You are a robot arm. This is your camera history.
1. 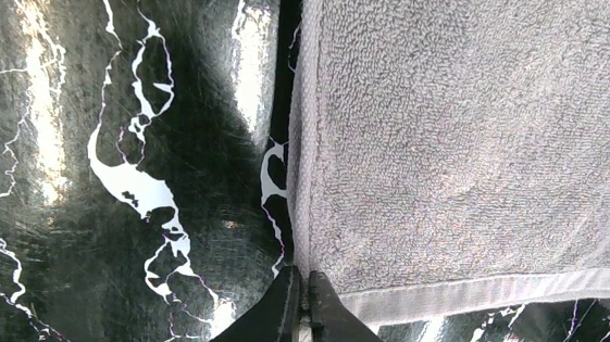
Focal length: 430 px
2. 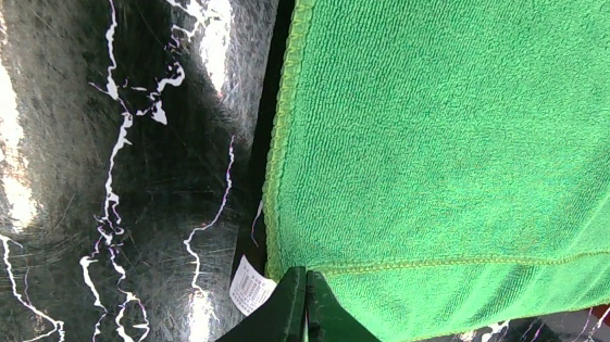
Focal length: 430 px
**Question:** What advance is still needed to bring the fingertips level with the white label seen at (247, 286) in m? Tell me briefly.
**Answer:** 0.007 m in the pointing direction.

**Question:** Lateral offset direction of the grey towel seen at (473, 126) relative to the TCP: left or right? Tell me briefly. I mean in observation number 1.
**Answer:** Hmm, right.

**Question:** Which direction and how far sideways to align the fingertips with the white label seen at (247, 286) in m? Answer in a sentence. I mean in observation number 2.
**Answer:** That's 0.023 m left.

